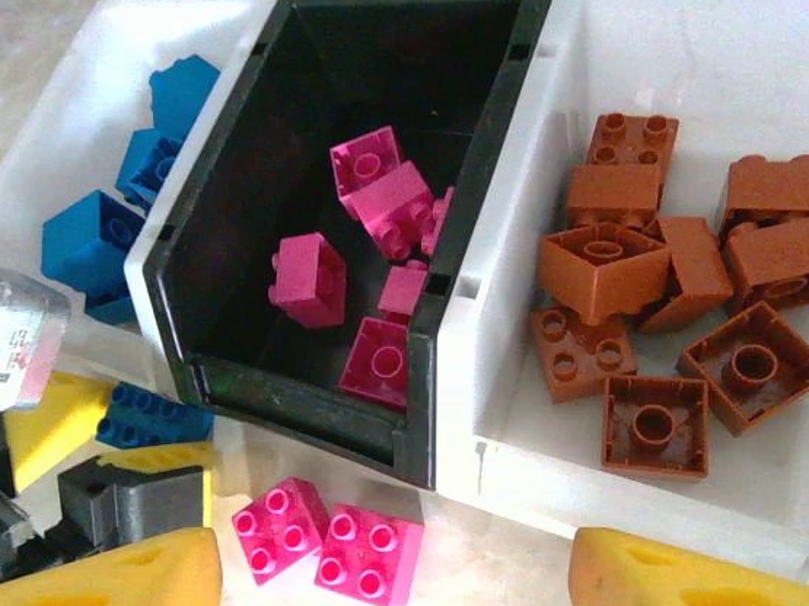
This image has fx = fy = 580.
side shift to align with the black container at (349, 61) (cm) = left by 2.0
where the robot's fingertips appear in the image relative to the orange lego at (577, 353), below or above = below
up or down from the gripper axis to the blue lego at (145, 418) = down
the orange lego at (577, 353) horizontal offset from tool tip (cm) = right by 6.7
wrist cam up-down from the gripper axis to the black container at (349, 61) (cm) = up by 7.4
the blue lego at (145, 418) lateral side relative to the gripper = left
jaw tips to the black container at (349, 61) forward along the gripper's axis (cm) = 22.3
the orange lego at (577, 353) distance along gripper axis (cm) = 11.6
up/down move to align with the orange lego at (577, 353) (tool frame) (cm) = down by 2.2
